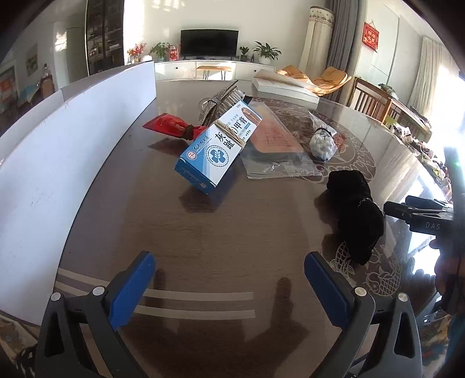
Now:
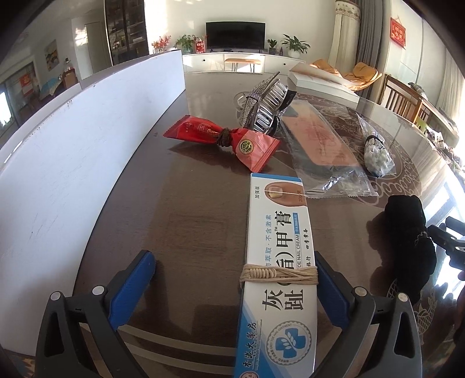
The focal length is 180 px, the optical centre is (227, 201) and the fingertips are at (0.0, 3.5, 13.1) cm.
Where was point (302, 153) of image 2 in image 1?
[249, 144]
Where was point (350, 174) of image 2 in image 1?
[293, 159]
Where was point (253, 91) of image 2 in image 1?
[214, 96]
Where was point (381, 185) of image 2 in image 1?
[328, 167]
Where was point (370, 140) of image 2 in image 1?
[317, 131]
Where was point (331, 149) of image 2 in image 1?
[278, 140]
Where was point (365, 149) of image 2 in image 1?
[311, 138]
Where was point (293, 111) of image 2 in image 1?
[248, 111]
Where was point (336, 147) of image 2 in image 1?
[282, 138]
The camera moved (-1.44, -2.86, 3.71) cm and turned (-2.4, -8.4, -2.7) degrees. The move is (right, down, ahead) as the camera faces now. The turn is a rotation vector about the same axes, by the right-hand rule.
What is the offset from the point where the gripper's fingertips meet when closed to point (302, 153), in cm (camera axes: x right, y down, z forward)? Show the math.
Match in image 1: (249, 144)
Lens distortion: too large to triangulate
Depth ~ 17.0 cm
Right of the camera ~ 7.8 cm
Down from the camera ~ -5.1 cm
Offset = (right, down, depth) - fingertips = (7.8, -5.1, 17.0) - (0.0, 3.5, 13.1) = (7.8, -8.6, 3.9) cm
Between the fingers? no
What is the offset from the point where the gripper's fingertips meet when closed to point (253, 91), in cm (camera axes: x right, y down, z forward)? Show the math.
Match in image 1: (214, 96)
Lens distortion: too large to triangulate
Depth ~ 17.8 cm
Right of the camera ~ 3.0 cm
Down from the camera ~ -12.8 cm
Offset = (right, down, depth) - fingertips = (3.0, -12.8, 17.8) - (0.0, 3.5, 13.1) = (3.0, -16.3, 4.7) cm
Between the fingers? no
